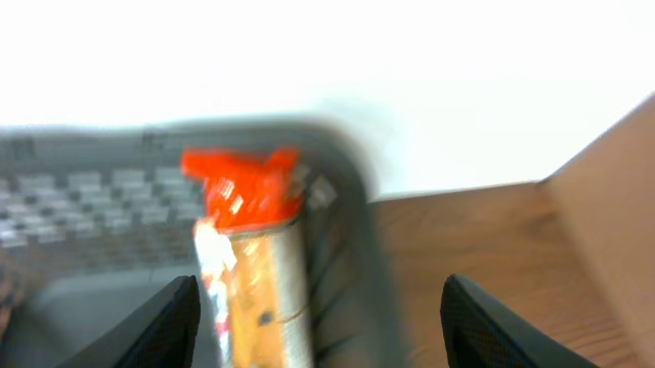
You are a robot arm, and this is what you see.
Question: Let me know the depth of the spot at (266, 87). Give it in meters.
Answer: About 0.316 meters.

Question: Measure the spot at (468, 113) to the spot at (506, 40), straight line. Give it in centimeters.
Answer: About 10.4 centimeters.

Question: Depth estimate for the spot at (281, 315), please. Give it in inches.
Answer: About 11.0 inches.

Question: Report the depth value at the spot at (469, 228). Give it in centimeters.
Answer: About 57.1 centimeters.

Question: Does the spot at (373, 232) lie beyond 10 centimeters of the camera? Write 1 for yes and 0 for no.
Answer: 1

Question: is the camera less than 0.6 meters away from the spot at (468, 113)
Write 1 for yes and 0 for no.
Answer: 1

